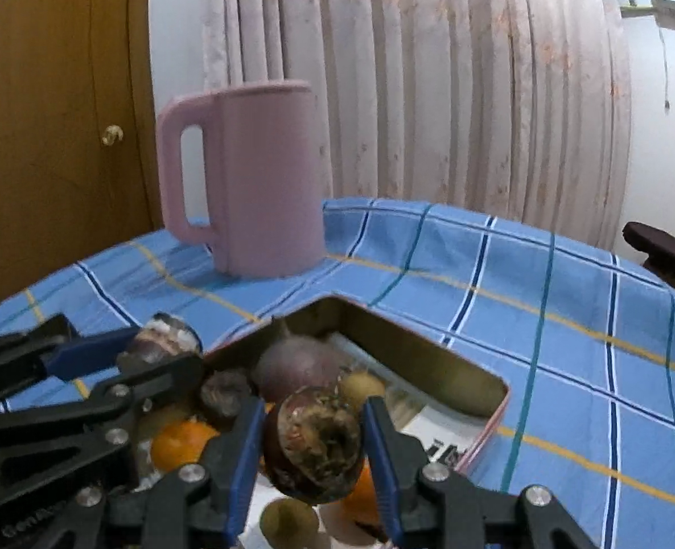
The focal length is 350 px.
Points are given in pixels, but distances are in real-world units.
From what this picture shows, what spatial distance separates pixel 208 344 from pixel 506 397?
8.88 inches

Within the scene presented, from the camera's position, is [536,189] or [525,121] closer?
[525,121]

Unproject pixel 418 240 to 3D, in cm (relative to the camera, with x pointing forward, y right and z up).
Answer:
(39.7, 9.4, 4.1)

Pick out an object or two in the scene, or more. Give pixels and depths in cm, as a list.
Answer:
- dark round fruit [312, 445]: 9.4 cm

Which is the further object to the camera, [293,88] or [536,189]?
[536,189]

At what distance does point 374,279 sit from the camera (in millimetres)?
374

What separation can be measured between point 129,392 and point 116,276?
1.056 ft

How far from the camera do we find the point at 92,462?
60 millimetres

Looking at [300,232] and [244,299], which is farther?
[300,232]

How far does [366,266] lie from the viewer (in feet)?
1.31

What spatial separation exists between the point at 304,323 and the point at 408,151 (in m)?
1.09

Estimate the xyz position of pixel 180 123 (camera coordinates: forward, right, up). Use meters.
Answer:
(0.295, -0.148, 0.153)

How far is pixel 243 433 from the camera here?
0.09 meters

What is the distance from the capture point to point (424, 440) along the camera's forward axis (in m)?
0.18

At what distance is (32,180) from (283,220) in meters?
0.86

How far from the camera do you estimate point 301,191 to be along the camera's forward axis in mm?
367

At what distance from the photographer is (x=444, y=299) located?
0.33m

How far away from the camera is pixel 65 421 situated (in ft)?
0.24
